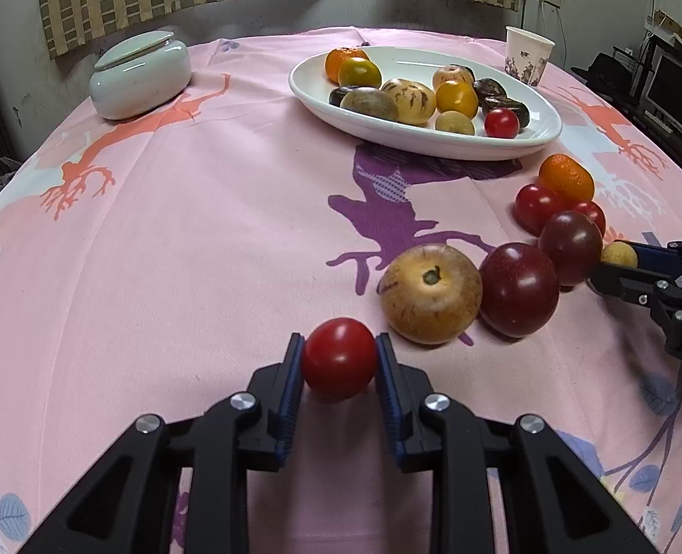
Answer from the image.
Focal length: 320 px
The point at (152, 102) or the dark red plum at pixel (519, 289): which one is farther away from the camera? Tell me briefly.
The point at (152, 102), I'd say.

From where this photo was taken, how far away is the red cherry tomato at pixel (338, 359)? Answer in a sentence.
It's roughly 10.2 cm from the lens.

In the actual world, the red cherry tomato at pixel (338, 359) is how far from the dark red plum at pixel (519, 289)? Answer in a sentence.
They're about 7.5 cm apart.

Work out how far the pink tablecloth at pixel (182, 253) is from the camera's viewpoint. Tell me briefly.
About 15.6 cm from the camera.

